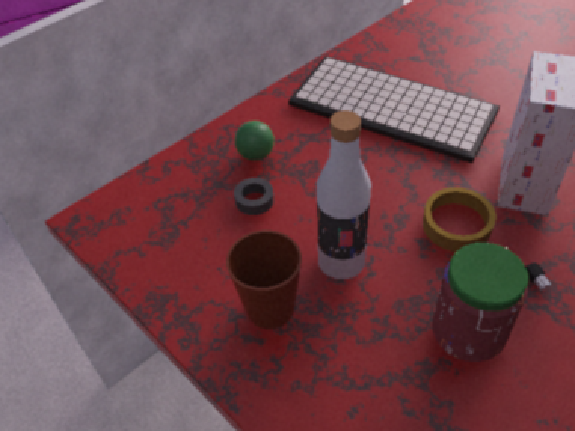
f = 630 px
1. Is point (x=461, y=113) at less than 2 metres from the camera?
Yes.
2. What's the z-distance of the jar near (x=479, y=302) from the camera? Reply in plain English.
The depth is 0.615 metres.
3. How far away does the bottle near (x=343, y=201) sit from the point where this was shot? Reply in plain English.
The bottle near (x=343, y=201) sits about 0.677 metres away.
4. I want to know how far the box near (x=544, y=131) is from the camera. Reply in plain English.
0.736 metres, roughly.
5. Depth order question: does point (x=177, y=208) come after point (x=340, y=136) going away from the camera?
Yes.
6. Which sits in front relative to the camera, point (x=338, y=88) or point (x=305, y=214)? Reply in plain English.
Point (x=305, y=214) is closer.
